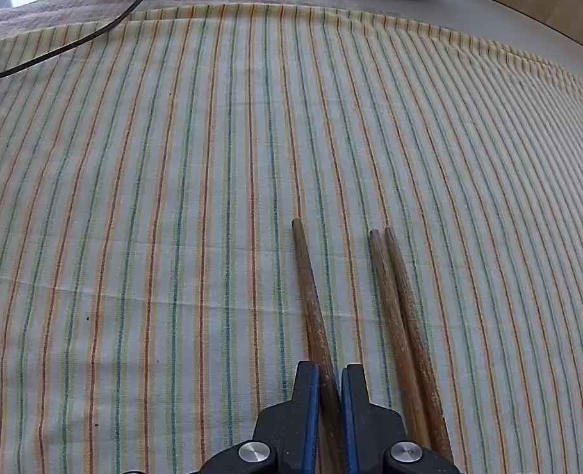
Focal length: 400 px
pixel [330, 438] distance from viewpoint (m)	0.12
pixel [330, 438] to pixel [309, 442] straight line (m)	0.04
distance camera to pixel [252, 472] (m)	0.07
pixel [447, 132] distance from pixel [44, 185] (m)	0.20
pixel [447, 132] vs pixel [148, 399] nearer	pixel [148, 399]
